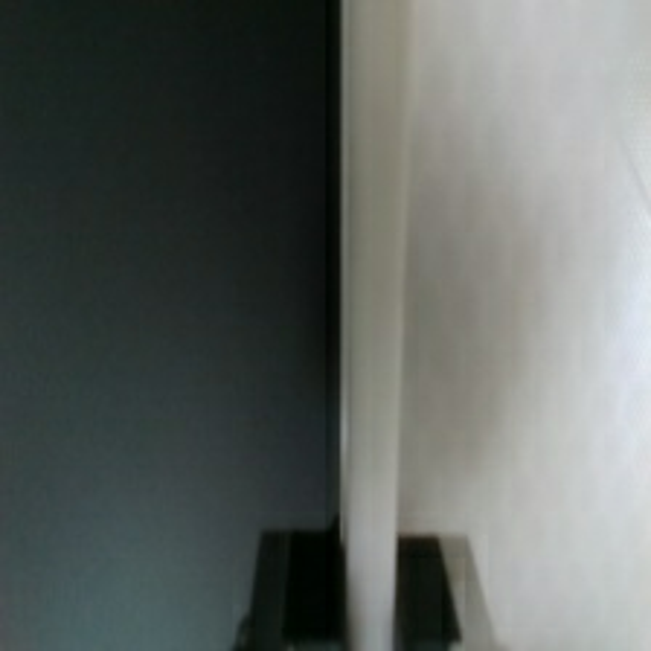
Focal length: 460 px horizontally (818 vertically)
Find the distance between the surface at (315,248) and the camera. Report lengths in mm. 87 mm.
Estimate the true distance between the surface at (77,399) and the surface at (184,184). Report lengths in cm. 3.5 cm.
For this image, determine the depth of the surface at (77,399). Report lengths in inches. 3.7 in.
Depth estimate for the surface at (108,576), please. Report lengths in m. 0.103 m.
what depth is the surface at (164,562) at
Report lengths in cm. 10.2 cm.
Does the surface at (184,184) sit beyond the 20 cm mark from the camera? No.
